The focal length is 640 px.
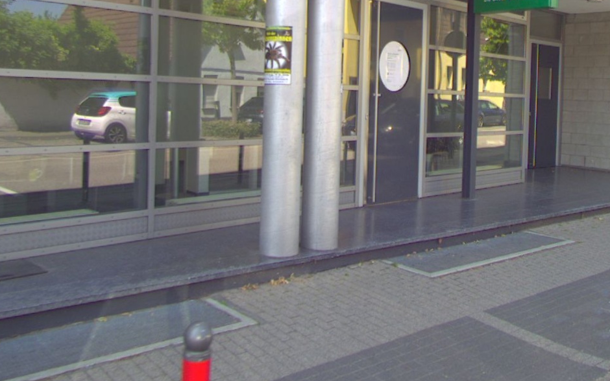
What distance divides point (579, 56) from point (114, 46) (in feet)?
31.5

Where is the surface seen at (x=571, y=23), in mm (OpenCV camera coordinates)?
(5051, -3027, 11767)

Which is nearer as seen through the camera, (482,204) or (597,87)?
(482,204)

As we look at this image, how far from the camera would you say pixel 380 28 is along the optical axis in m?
6.80

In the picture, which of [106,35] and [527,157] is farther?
[527,157]

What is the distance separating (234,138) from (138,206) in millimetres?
1318

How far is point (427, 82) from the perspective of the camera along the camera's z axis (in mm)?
8138

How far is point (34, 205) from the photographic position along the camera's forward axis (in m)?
6.72

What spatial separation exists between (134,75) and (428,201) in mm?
3863

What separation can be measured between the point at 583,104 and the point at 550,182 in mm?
3080

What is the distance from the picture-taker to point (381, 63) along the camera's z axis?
709cm

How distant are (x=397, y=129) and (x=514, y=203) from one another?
1657 mm

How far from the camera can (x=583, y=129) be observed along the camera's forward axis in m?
11.8

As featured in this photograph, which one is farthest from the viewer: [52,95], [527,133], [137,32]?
[527,133]

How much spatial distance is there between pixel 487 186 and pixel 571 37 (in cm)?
484

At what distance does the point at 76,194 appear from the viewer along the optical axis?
747cm

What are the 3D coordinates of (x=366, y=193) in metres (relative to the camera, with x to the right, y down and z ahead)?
(0.68, 0.02, 7.09)

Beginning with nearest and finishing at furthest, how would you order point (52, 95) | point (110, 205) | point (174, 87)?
point (52, 95) → point (174, 87) → point (110, 205)

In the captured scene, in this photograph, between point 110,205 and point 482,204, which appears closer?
point 110,205

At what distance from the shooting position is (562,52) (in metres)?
11.8

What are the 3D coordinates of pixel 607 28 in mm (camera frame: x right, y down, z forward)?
(5482, -2807, 11264)

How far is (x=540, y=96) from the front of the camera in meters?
12.4

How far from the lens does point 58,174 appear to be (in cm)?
531
